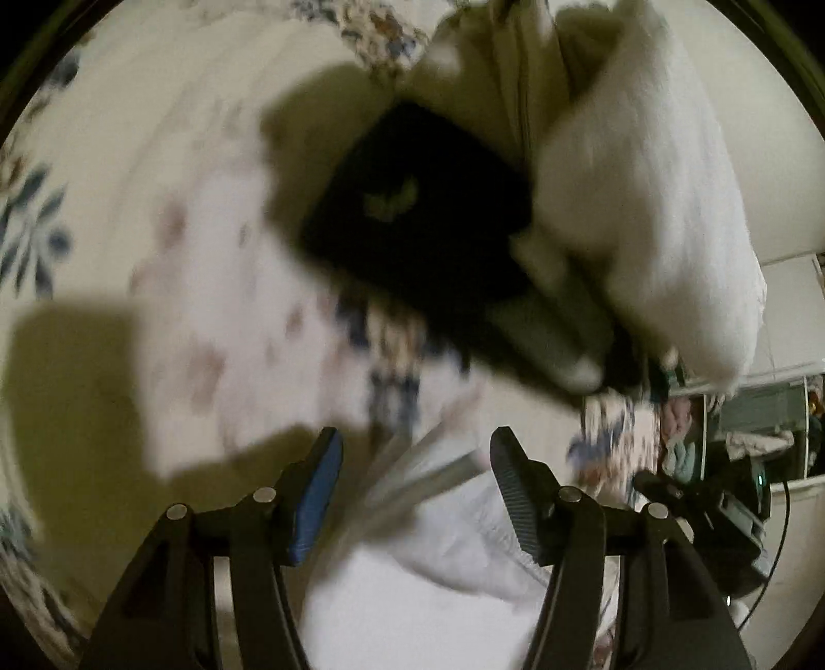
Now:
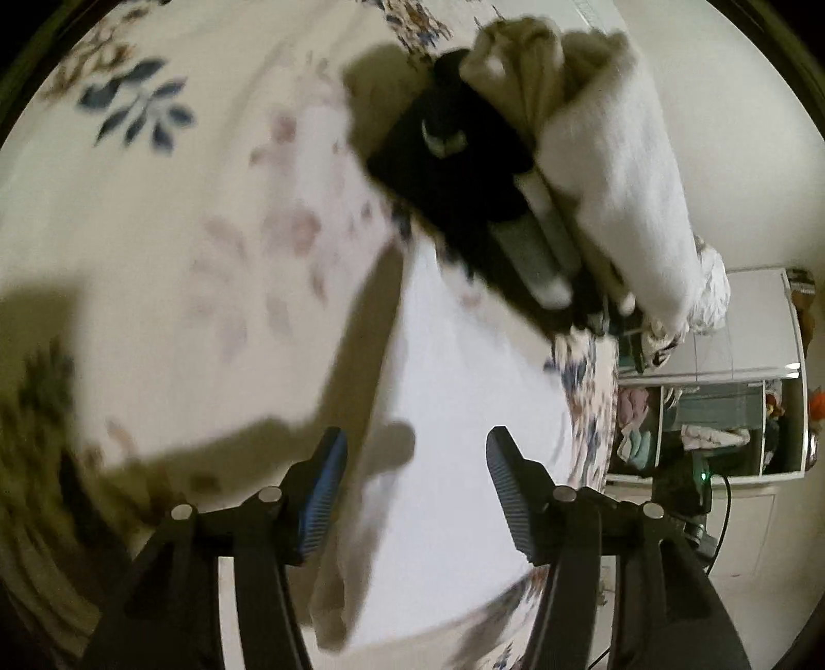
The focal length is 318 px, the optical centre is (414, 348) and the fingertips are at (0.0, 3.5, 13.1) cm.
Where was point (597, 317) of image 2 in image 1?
[636, 388]
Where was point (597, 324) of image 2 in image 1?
[637, 393]
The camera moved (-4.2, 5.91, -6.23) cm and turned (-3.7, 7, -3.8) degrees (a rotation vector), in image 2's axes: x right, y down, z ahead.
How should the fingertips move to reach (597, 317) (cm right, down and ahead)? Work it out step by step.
Match in image 1: (636, 388)
Lens distortion: too large to triangulate
Depth ≈ 27.9 cm
Right of the camera ≈ 18.3 cm
Down from the camera ≈ -3.1 cm
Offset = (right, down, depth) - fingertips = (18.3, -3.1, 27.9) - (0.0, 3.5, 13.1) = (18.3, -6.6, 14.8) cm
If I closed now, would that point be between the fingertips? no
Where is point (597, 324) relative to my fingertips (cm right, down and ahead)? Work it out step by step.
Match in image 1: (637, 393)
Lens distortion: too large to triangulate
Depth ≈ 28.8 cm
Right of the camera ≈ 19.0 cm
Down from the camera ≈ -2.5 cm
Offset = (right, down, depth) - fingertips = (19.0, -2.5, 28.8) - (0.0, 3.5, 13.1) = (19.0, -6.0, 15.7) cm
If I closed now, would that point be between the fingertips? no
